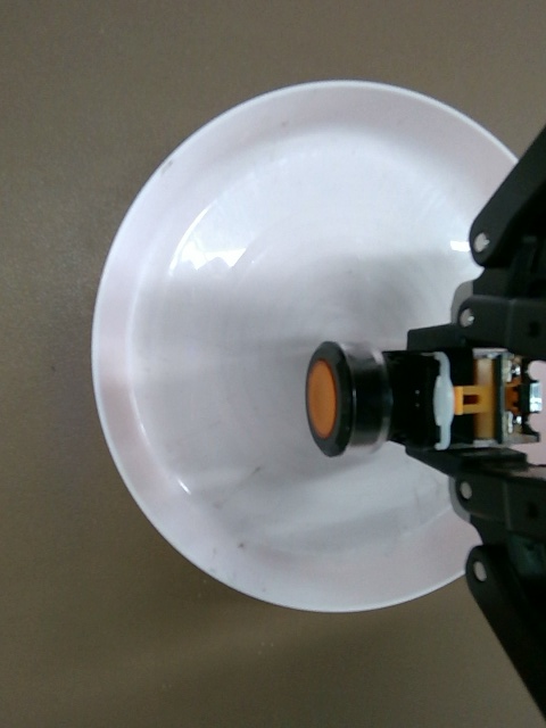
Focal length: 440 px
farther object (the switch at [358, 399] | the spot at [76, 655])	the spot at [76, 655]
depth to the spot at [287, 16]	16.2cm
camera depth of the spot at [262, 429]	15.8cm
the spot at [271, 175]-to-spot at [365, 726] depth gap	2.5cm
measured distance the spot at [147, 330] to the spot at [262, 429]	5.3cm
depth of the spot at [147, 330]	14.6cm
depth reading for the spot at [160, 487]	14.5cm
